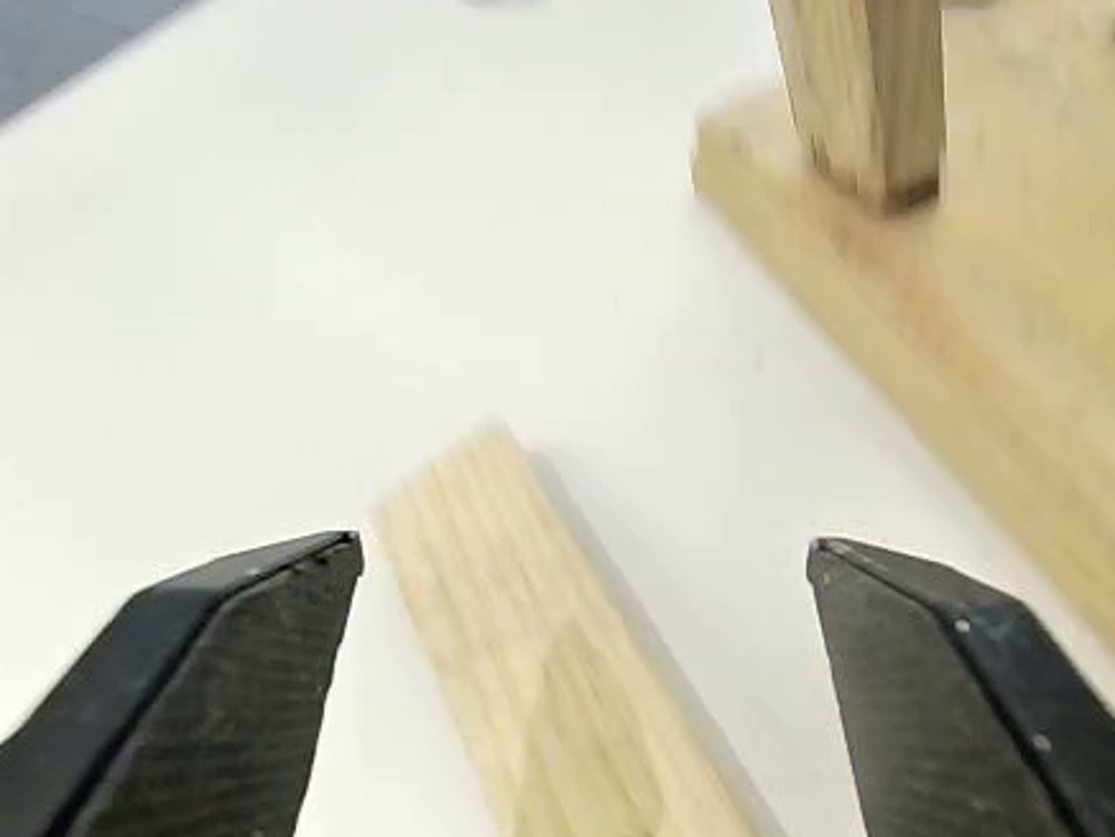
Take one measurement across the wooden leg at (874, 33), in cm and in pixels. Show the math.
Actual size ≈ 3.6 cm
Edges: (779, 39), (940, 29)
Size in pixels = √((940 − 779)² + (39 − 29)²) = 161 px
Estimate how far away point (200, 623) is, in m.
0.067
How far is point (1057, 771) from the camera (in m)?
0.056
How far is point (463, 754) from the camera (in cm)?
15.6
